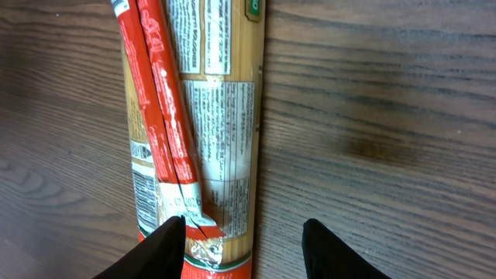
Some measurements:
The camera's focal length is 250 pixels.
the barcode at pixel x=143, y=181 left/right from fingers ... left 6.1 cm
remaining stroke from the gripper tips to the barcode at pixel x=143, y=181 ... 5.3 cm
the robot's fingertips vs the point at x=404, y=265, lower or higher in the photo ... higher
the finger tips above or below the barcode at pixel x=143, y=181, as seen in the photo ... below
